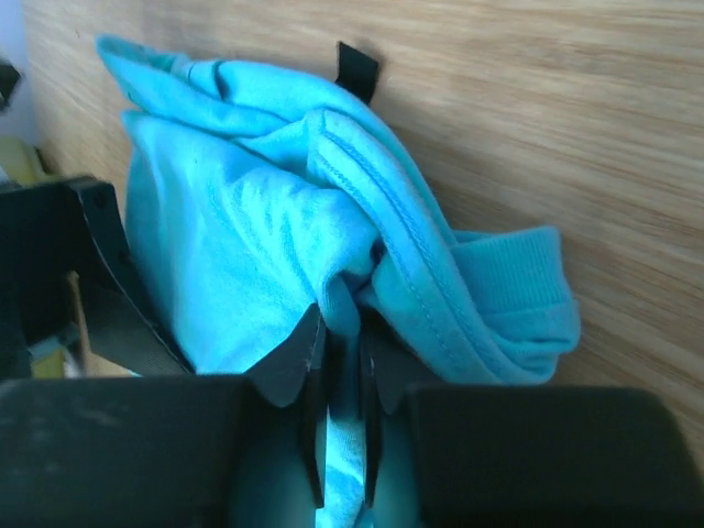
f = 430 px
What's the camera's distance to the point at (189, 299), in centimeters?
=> 20.1 centimeters.
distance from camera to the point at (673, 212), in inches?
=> I'd estimate 3.3 inches.
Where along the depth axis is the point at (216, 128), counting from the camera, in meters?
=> Around 0.173 meters.
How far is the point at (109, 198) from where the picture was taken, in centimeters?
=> Close to 22.0 centimeters.
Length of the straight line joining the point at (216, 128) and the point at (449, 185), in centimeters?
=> About 10.3 centimeters, straight-line.
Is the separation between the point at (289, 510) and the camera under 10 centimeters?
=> Yes
